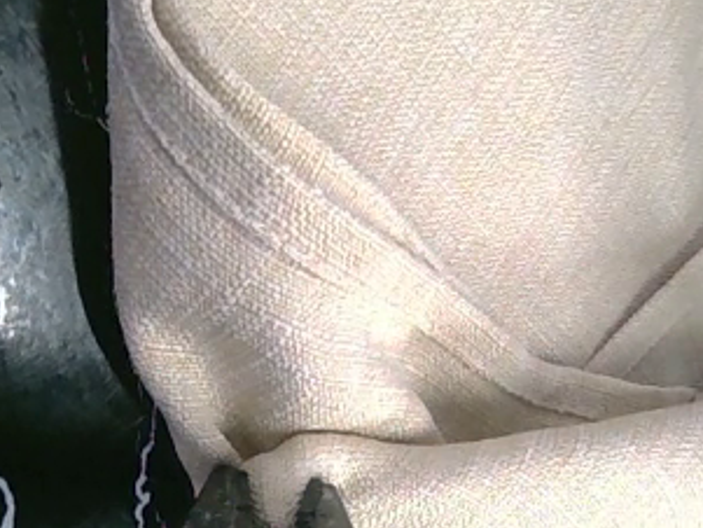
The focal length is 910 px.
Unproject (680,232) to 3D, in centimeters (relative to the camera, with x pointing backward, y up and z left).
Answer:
(-21.3, 0.6, -7.4)

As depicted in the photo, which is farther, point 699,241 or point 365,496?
point 699,241

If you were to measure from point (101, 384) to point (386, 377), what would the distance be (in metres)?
0.048

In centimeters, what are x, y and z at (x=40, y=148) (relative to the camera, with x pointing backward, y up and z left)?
(-12.8, 1.6, 4.4)

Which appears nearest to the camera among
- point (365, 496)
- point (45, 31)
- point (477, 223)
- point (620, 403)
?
point (45, 31)

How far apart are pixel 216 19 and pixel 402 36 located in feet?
0.120

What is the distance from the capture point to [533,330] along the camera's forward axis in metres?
0.189

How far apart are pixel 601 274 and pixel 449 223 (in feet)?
0.147

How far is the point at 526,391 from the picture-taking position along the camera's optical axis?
7.27 inches

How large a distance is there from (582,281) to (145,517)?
10.5 centimetres

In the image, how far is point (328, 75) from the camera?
156 mm

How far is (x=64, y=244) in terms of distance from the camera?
131 millimetres

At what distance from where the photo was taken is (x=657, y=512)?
0.597 ft

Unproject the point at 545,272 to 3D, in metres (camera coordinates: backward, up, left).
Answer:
(-0.190, -0.002, -0.039)

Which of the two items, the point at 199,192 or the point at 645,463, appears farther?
the point at 645,463

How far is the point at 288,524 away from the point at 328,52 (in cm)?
7.7

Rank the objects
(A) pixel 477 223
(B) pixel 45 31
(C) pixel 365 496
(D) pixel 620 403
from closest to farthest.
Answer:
(B) pixel 45 31, (C) pixel 365 496, (A) pixel 477 223, (D) pixel 620 403

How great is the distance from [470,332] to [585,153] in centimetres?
4.8

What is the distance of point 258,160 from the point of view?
0.441ft

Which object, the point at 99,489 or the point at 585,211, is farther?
the point at 585,211

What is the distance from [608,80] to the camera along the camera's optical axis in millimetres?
195

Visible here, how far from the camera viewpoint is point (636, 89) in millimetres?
200

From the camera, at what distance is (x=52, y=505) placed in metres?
0.134
